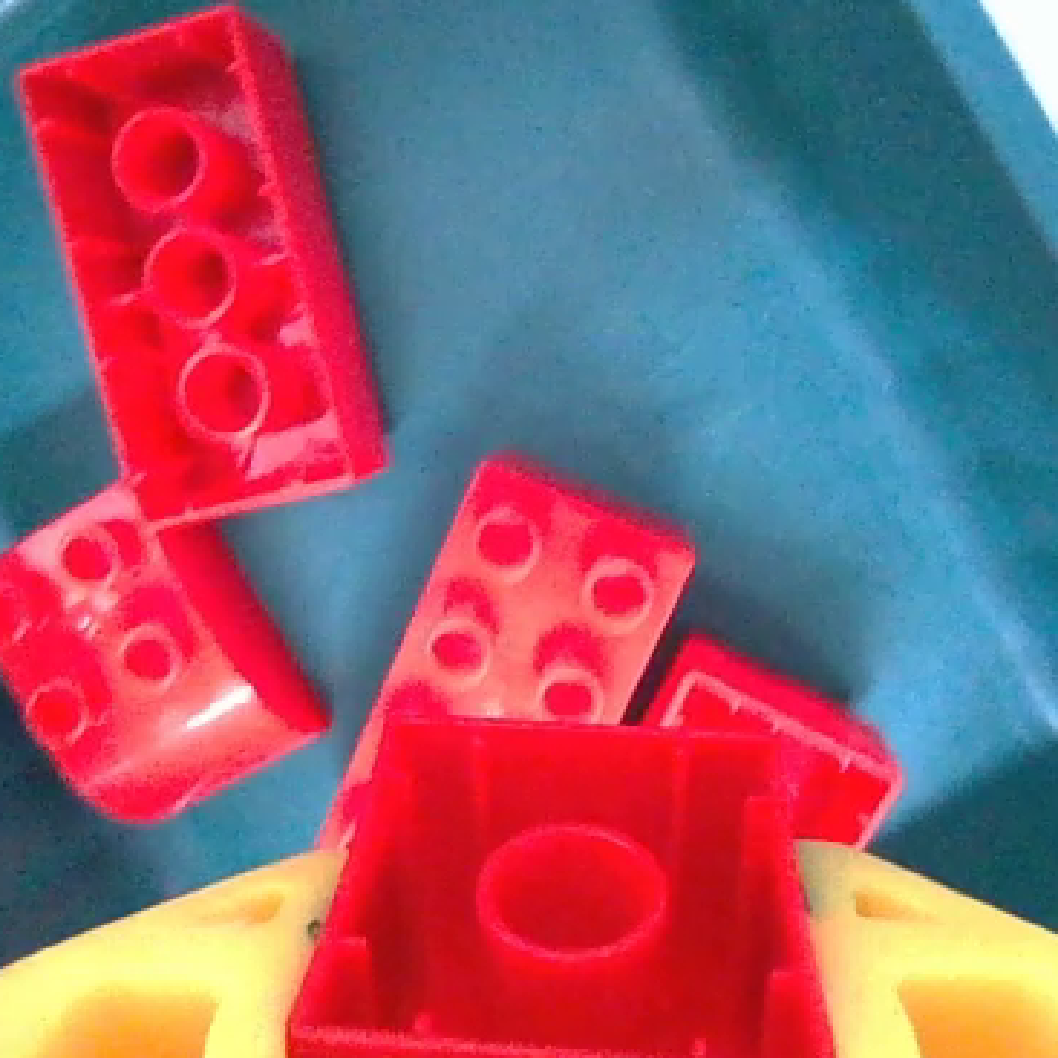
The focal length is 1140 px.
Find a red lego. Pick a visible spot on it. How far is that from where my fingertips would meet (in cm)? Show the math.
Where the fingertips would meet: pixel (564, 913), depth ~ 9.3 cm
Red lego: pixel (168, 128), depth ~ 15.1 cm
Ahead = object depth - fingertip depth = 15.1 - 9.3 = 5.8 cm
Right of the fingertips ~ -5.3 cm
Down from the fingertips ~ -8.3 cm
Total distance = sqrt(ahead**2 + right**2 + down**2) = sqrt(5.8**2 + (-5.3)**2 + (-8.3)**2) = 11.4 cm
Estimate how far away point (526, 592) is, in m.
0.153
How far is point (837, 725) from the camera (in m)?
0.157
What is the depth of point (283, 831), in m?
0.183
